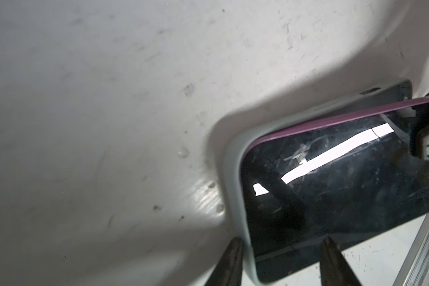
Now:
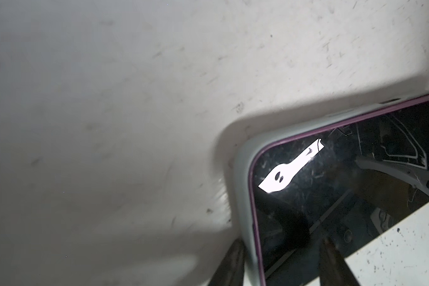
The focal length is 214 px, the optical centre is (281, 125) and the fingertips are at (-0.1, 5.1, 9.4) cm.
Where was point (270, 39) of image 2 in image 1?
[222, 14]
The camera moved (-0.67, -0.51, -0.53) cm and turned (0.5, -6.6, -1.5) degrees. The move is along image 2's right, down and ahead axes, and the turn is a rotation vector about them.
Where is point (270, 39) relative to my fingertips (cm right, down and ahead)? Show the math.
In image 1: (222, 14)
Lens distortion: small
Corrected for the turn = (222, 14) rotated by (-0.5, 6.6, 1.5) degrees = (251, 18)
Parallax in y = 18 − 39 = -21 px
Pixels from centre = 18 − 125 = -107 px
Depth = (focal length × move down − pixels from centre × move ahead) ÷ parallax = (214 × (-0.51) − (-107) × (-0.53)) ÷ (-21) = (-109.14 − 56.71) ÷ (-21) = -165.85 ÷ (-21) = 7.9 cm
Right of the camera ≈ -0.4 cm
Down from the camera ≈ -3.0 cm
Offset = (right, down, depth) − fingertips = (-0.4, -3.0, 7.9) − (-0.1, 5.1, 9.4) = (-0.3, -8.1, -1.5) cm
Between the fingers? no
